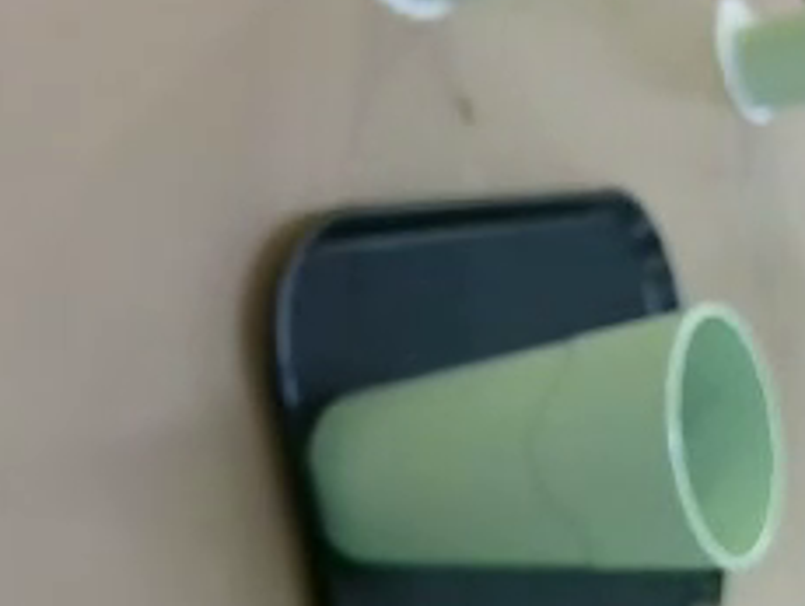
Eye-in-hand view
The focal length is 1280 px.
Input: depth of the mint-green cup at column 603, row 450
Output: 0.395 m
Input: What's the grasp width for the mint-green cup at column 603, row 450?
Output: 0.073 m
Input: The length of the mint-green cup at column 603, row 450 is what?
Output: 0.171 m
